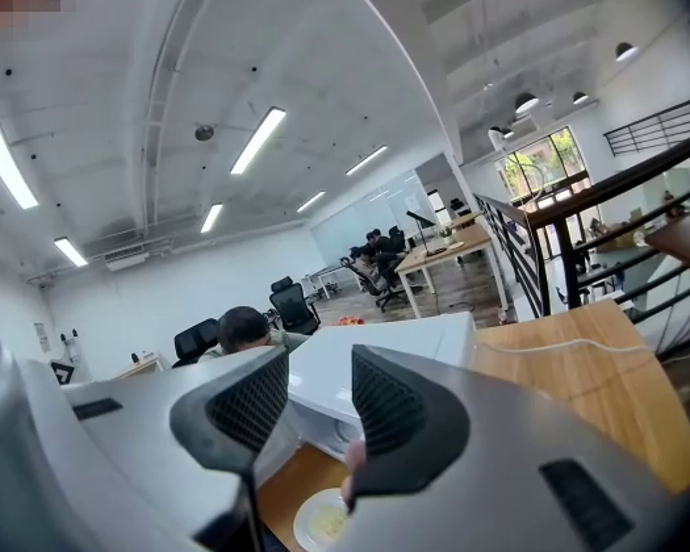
depth of point (321, 418)
Roughly is fine.
0.5 m
Depth of point (187, 249) from the viewer? Roughly is fine.
3.9 m
Is point (391, 197) less than 8.2 m from the camera?
yes
Which one is closer to the lens, point (217, 192) or point (214, 145), in this image?
point (214, 145)
